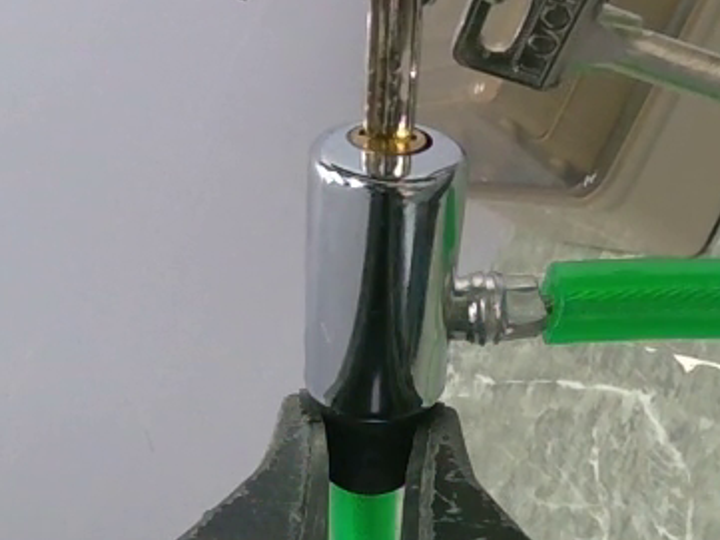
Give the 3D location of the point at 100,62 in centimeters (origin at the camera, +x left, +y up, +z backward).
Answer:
(19.4, 15.6, -67.6)

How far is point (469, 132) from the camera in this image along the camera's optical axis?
1.858 ft

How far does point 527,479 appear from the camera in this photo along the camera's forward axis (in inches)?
24.71

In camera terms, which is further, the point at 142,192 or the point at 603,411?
the point at 142,192

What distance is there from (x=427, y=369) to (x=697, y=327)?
0.04 metres

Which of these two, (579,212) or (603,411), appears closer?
(579,212)

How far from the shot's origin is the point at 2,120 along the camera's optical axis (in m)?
0.66

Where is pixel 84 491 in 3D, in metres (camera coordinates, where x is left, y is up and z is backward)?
(0.219, -0.178, -0.697)

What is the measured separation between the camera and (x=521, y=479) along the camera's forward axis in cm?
63.3

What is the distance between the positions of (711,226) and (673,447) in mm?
157

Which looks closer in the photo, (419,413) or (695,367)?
(419,413)

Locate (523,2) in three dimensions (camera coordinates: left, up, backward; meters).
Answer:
(-0.021, 0.035, -0.112)

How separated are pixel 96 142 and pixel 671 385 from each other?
458 mm

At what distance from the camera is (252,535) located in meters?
0.09

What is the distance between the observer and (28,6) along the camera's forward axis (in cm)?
65.5

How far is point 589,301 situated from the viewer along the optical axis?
12.6 cm

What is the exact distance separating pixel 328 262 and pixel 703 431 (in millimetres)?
458

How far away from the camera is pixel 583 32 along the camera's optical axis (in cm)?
11.2

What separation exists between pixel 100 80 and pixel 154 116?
0.05 m

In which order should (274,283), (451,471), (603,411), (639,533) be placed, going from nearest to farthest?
(451,471)
(639,533)
(603,411)
(274,283)

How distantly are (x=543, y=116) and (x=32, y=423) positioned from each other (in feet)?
1.48

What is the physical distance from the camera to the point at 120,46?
680 mm

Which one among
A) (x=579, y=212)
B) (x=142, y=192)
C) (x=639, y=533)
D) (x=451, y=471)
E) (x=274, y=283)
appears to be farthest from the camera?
(x=274, y=283)
